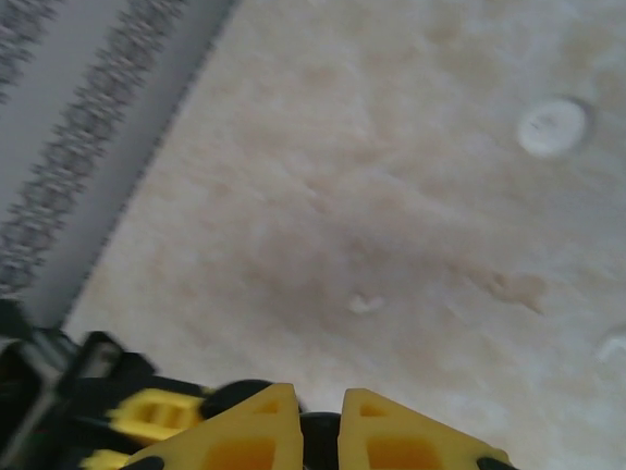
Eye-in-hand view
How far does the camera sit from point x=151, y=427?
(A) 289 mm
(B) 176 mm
B
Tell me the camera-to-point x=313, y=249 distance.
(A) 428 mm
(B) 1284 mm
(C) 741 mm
A
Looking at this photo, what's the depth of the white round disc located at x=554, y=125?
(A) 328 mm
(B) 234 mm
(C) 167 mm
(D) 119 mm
A
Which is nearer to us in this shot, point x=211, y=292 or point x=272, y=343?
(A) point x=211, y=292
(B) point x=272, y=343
B
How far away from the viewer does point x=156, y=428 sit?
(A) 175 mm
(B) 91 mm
A
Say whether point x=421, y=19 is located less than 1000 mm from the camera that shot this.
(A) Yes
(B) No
A
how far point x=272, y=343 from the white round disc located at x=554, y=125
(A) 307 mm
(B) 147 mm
A
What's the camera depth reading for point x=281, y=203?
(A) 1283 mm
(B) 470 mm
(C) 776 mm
B
